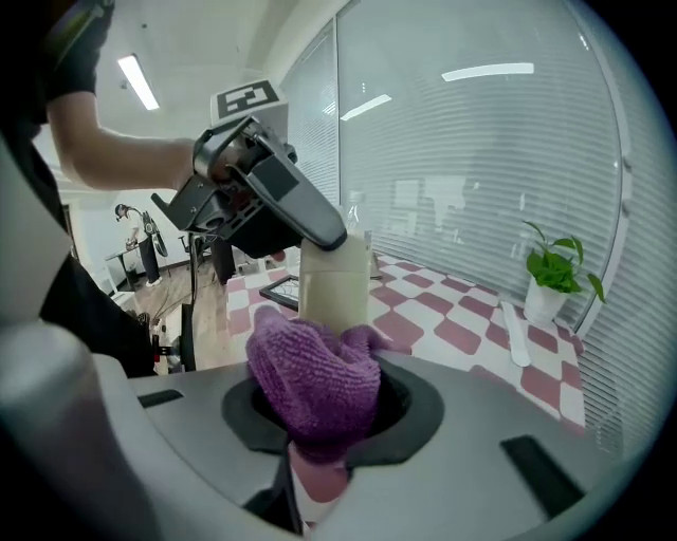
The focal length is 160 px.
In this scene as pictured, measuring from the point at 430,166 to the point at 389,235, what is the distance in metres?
0.313

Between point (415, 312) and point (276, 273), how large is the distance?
1.375ft

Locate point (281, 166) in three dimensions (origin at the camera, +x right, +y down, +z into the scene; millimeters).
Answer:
(-38, -67, 93)

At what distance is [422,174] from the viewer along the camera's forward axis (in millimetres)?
482

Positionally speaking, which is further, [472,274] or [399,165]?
[399,165]

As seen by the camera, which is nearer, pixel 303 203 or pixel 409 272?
pixel 303 203

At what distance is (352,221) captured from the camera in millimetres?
319

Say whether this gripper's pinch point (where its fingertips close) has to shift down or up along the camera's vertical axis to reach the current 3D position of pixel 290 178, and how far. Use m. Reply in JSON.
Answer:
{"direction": "up", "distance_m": 0.111}

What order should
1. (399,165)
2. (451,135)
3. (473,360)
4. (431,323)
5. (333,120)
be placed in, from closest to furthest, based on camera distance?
(473,360) < (431,323) < (451,135) < (399,165) < (333,120)

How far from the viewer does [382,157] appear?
1.907ft

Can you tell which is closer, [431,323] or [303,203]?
[303,203]

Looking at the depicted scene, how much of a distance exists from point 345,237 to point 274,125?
126mm

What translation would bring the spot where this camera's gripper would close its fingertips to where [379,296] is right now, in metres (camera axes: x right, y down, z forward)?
(0.105, 0.017, 0.266)

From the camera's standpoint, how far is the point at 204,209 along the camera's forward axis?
105 mm

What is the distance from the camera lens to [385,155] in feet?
1.861

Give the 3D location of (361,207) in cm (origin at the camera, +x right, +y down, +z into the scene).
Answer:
(4.8, -12.3, 31.7)

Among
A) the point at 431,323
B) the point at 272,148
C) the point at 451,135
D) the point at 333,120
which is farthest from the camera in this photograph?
the point at 333,120

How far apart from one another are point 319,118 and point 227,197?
1.081 m

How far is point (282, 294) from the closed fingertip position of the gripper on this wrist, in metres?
0.291

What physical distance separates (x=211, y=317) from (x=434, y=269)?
1.885m

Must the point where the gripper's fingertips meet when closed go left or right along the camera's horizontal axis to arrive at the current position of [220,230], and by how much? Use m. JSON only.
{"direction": "left", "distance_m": 0.124}

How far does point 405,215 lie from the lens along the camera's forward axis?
583mm

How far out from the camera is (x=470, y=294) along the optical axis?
1.173ft

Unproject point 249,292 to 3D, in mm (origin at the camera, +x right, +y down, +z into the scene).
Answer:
(-237, 67, 392)

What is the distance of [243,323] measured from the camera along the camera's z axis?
279 millimetres

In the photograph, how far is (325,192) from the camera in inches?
36.90
